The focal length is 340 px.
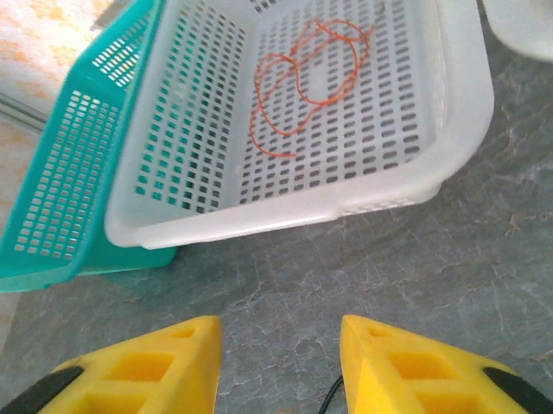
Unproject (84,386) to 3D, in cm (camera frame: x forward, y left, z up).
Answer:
(5.8, 3.4, -3.2)

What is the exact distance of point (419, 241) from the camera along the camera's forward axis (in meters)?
0.222

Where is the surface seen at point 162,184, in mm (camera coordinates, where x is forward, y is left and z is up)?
(294, 102, 18)

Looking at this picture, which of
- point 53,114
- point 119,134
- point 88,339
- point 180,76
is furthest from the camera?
point 53,114

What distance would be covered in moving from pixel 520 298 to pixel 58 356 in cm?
51.8

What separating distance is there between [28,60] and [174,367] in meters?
0.752

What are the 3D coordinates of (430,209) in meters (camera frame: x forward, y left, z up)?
(0.225, -0.101, -0.003)

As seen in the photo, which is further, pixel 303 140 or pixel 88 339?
pixel 88 339

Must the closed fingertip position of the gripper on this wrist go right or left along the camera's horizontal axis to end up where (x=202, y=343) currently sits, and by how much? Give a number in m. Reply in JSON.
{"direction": "left", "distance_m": 0.017}

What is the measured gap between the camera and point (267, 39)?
39.9 centimetres

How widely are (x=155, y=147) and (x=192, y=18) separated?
0.166 meters

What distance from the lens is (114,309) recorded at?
40.1 centimetres

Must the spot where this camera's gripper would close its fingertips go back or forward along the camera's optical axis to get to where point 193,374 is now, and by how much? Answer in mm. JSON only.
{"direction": "back", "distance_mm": 25}

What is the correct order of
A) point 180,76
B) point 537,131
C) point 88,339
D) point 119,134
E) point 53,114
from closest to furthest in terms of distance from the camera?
point 537,131 < point 119,134 < point 180,76 < point 88,339 < point 53,114

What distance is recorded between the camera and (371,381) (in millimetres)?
65

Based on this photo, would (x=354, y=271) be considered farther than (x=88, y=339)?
No

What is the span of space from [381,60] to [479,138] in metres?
0.194

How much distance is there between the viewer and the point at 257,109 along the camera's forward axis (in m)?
0.361

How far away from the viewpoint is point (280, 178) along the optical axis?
0.305 metres

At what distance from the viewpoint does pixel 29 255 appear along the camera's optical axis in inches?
16.53

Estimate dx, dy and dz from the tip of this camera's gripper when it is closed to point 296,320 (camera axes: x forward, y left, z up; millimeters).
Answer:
(161, -12, -52)

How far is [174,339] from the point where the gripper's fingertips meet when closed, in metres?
0.031

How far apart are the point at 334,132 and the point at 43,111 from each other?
2.390 feet

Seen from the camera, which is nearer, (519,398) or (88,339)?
(519,398)

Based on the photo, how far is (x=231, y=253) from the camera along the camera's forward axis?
1.047 ft

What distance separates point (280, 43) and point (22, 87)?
0.586 metres

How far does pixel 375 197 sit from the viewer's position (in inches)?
5.30
